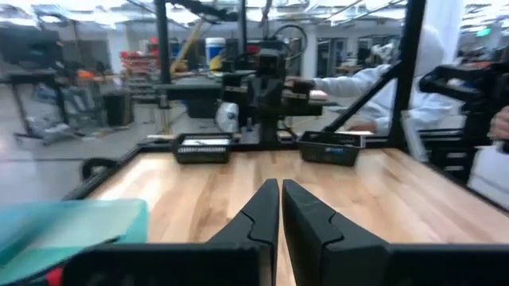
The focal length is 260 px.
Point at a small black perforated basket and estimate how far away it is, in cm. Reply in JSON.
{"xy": [207, 153], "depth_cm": 61.8}
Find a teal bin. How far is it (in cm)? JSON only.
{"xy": [48, 230], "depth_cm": 34.6}
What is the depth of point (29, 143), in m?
3.363
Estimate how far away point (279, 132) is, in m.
0.788
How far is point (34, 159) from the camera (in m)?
2.877
